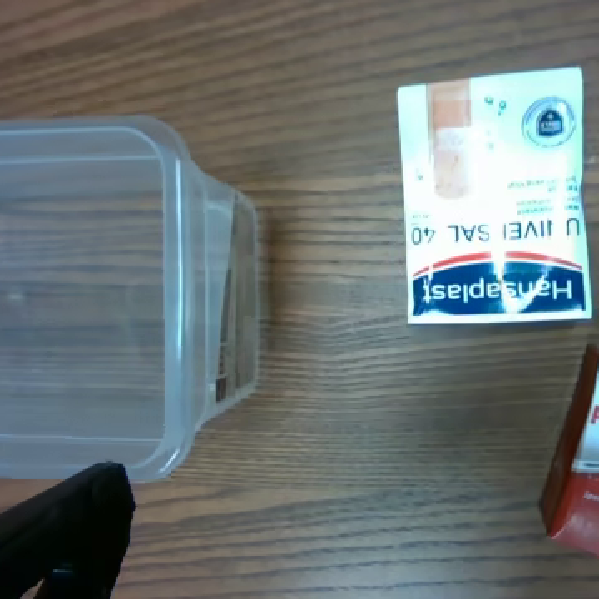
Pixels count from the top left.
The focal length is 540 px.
> Relative to the Hansaplast box located at x=499, y=200, is steering to the right a move toward or away from it?
[1] toward
[2] away from
1
> Would the NumPy slice img[:, img.shape[1] // 2:] include the Hansaplast box located at x=499, y=200?
[1] yes
[2] no
1
